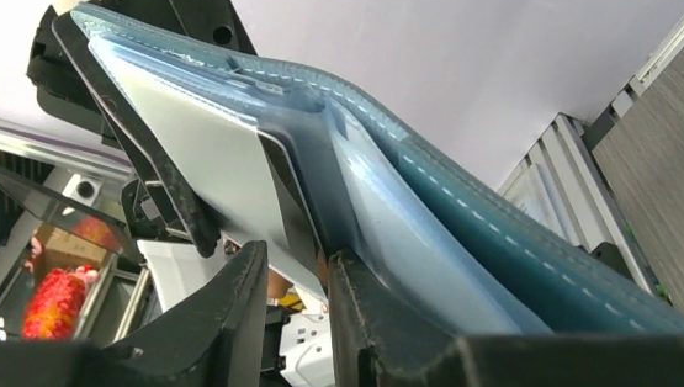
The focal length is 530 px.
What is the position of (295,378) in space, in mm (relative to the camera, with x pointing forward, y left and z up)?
(488, 44, -170)

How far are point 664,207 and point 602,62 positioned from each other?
22.7 centimetres

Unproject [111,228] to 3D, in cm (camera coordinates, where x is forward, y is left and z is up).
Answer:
(65.4, 29.2, -4.4)

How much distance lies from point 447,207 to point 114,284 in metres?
4.477

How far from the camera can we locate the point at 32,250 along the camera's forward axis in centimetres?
389.1

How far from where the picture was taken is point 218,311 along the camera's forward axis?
91 millimetres

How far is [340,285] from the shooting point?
111mm

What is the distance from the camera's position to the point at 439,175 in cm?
11.1

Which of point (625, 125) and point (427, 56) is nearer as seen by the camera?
point (625, 125)

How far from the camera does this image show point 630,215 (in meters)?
0.536

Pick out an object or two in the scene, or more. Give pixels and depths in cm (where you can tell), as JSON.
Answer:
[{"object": "pale credit card", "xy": [208, 149]}, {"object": "holder", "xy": [504, 242], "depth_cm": 10.3}]

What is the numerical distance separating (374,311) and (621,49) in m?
0.659

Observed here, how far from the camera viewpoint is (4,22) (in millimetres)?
616

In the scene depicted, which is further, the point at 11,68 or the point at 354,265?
the point at 11,68

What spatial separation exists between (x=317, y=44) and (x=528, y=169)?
0.327m

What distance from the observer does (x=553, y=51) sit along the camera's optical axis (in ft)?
2.106

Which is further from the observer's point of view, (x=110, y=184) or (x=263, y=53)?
(x=110, y=184)

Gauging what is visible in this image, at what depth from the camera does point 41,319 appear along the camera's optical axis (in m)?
3.503
